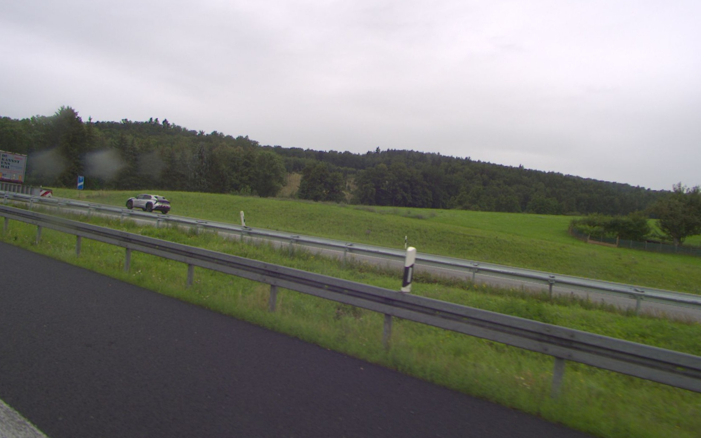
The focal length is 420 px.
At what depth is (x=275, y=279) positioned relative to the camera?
20.7 feet

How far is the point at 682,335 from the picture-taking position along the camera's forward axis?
6.67 metres

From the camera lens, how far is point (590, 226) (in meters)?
42.4

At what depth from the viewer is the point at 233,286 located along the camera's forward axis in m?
8.46

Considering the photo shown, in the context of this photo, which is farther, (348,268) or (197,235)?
(197,235)

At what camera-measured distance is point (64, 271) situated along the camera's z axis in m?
7.77

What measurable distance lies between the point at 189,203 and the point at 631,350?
4717cm

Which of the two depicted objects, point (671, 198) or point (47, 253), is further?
point (671, 198)

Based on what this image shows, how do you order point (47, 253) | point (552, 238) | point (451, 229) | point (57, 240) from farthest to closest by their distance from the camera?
point (552, 238)
point (451, 229)
point (57, 240)
point (47, 253)

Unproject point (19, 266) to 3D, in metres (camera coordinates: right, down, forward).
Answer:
(-5.92, 0.83, 7.59)

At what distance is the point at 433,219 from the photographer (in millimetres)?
45408

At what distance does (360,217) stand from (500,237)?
1278 cm

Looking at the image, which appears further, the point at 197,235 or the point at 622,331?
the point at 197,235

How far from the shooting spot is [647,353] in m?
6.27

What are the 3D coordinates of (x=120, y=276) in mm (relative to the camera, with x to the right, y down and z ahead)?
(-4334, 1049, 7981)

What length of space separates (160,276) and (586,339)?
298 inches

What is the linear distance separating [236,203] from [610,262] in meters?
35.4

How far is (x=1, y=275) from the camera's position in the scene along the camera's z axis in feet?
22.3

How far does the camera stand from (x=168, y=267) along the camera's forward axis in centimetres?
949

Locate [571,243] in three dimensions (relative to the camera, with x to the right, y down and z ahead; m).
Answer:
(20.21, 2.19, 38.18)

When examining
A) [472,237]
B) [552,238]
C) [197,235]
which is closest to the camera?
[197,235]

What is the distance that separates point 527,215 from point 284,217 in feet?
125

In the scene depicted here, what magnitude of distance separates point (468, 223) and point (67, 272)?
134 ft
